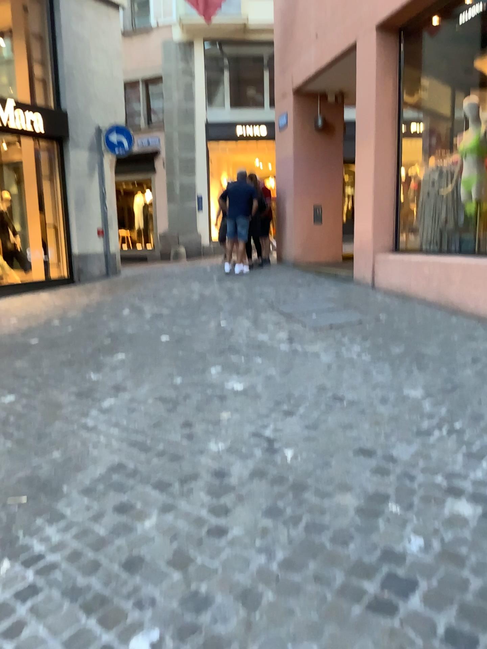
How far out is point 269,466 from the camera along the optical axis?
8.58 ft

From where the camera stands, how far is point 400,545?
1921 mm

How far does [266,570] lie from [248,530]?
0.26 meters

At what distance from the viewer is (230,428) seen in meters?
3.11

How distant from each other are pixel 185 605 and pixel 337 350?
307 cm

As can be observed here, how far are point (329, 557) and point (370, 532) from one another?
21 centimetres

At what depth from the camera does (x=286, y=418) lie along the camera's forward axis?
3182 millimetres

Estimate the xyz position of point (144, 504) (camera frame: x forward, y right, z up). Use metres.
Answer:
(2.37, -0.43, -0.82)

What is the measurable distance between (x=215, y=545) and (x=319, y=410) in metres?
1.36

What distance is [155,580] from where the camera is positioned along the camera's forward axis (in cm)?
187

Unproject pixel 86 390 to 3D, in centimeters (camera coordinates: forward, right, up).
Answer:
(406, -117, -55)

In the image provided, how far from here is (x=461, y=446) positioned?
2.58m

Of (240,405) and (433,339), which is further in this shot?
(433,339)

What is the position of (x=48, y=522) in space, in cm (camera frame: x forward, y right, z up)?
(233, -84, -88)

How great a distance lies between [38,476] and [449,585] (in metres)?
2.01

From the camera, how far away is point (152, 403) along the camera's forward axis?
12.0 ft

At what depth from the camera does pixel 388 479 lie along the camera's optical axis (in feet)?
7.77

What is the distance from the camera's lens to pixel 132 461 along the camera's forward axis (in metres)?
2.81

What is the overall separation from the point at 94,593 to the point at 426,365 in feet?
9.40
